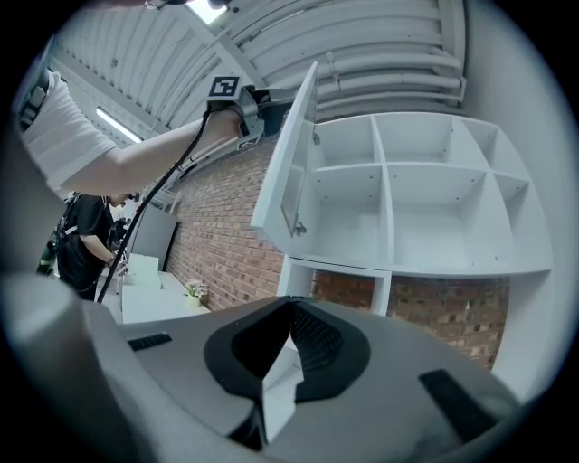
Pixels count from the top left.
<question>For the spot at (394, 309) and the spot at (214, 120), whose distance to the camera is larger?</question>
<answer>the spot at (394, 309)</answer>
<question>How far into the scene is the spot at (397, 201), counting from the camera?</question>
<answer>51.1cm</answer>
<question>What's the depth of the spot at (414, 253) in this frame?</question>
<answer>43.2cm</answer>
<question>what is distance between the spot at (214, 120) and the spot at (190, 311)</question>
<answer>113.0cm</answer>
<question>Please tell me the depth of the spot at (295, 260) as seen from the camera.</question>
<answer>40.3cm</answer>
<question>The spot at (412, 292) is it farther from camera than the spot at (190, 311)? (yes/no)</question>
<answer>no</answer>
